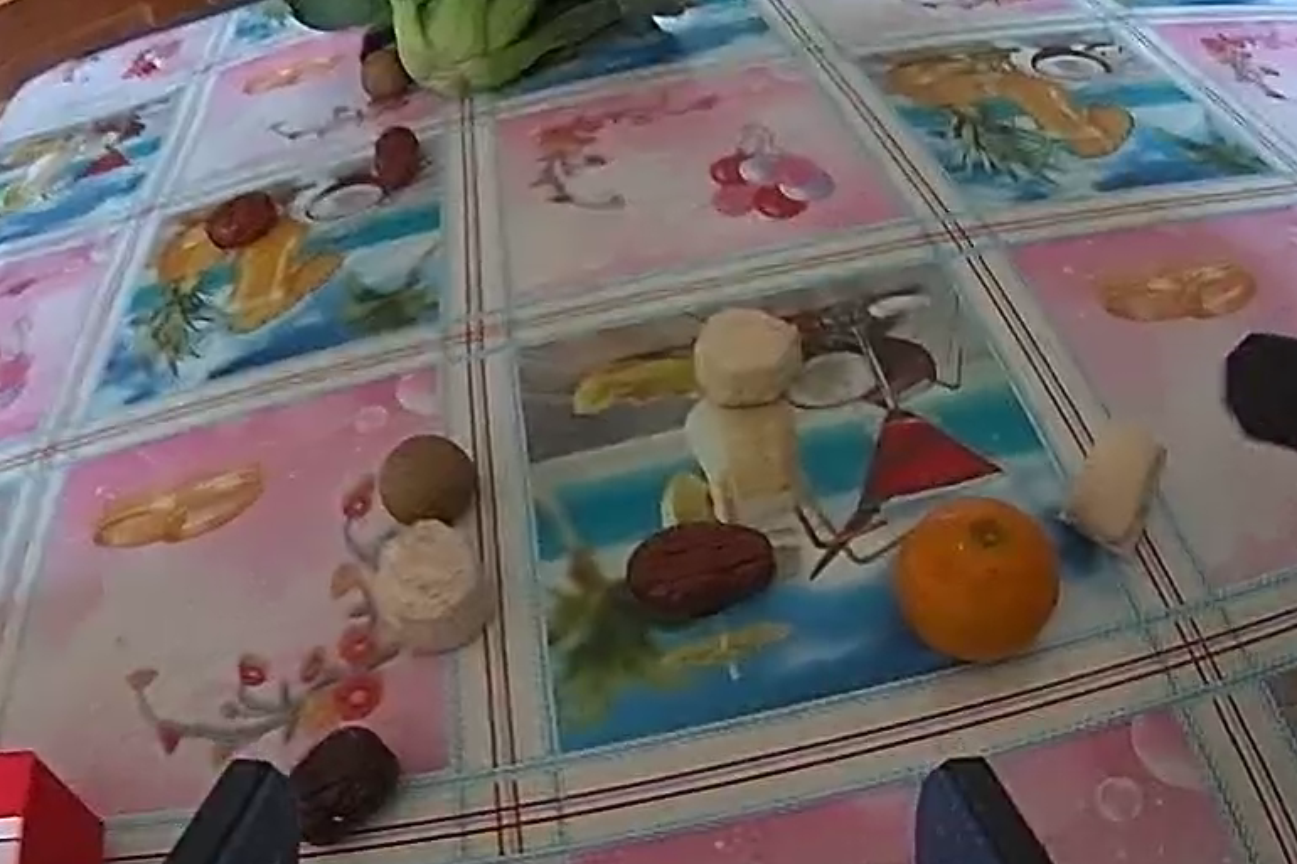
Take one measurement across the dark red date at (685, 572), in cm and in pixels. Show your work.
True span: about 3.1 cm
Opposite edges: (628, 589), (772, 548)
Span in pixels = sqrt((772 - 628)^2 + (589 - 548)^2) = 150 px
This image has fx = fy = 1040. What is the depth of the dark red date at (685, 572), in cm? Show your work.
Depth = focal length * true span / span in pixels = 1040 * 3.1 / 150 = 21.5 cm
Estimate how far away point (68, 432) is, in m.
0.304
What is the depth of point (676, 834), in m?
0.186
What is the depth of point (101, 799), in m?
0.210
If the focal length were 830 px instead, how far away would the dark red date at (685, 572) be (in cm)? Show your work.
Depth = focal length * true span / span in pixels = 830 * 3.1 / 150 = 17.2 cm
